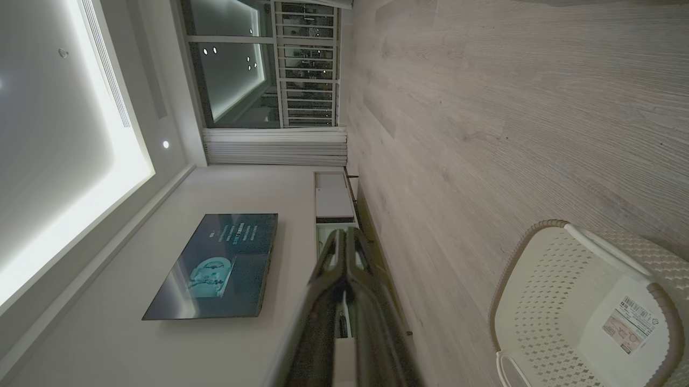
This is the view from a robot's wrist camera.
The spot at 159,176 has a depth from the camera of 3.44 m.
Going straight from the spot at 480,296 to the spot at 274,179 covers 3.33 m.
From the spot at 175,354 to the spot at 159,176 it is 2.59 m.
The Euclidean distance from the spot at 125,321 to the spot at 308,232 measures 1.52 m.
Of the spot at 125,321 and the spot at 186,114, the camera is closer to the spot at 125,321.
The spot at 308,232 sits 2.68 m from the camera.
